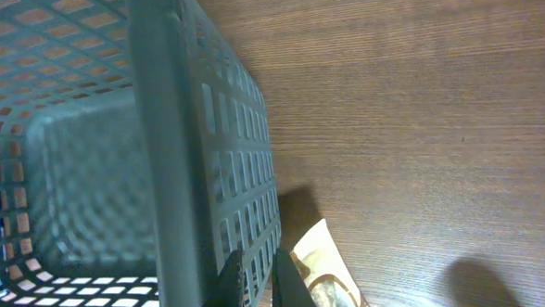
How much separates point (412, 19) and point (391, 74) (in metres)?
0.06

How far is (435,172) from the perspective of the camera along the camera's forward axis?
0.32m

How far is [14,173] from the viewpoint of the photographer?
395 millimetres

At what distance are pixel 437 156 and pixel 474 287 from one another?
0.14m

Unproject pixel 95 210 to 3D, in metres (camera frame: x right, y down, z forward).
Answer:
(-0.248, 0.079, 0.410)

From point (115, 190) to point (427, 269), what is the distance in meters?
0.40

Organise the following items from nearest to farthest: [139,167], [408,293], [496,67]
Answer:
[496,67]
[408,293]
[139,167]

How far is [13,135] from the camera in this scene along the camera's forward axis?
39.3cm

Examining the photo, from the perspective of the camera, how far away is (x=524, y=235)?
0.995ft

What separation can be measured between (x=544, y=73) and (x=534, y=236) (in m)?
0.16

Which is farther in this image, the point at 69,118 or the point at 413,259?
the point at 69,118

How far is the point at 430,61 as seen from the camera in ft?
1.06

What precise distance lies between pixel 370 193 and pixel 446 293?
0.13 metres

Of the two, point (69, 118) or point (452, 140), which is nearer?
point (452, 140)

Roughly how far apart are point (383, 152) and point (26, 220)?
18.78 inches

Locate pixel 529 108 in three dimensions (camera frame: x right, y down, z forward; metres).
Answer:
(0.253, -0.045, 0.302)

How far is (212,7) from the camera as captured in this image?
386 millimetres

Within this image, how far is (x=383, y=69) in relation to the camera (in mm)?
335

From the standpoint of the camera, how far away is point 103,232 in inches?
16.00

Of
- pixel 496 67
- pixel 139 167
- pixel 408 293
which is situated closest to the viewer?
pixel 496 67

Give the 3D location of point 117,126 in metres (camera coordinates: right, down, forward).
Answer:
(-0.209, -0.036, 0.397)

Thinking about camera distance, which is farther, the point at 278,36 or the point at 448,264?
the point at 278,36

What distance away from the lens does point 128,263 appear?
0.39m
